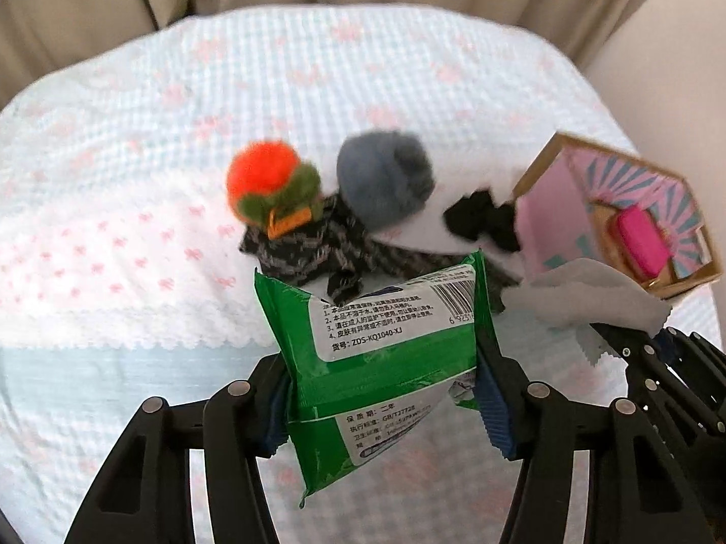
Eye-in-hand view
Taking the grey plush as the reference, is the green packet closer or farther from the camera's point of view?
Closer
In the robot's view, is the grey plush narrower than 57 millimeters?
No
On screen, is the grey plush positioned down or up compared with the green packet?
Up
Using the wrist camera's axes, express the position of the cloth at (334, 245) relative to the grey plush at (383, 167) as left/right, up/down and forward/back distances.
Left: 38 millimeters / down: 58 millimeters / forward: 12 millimeters
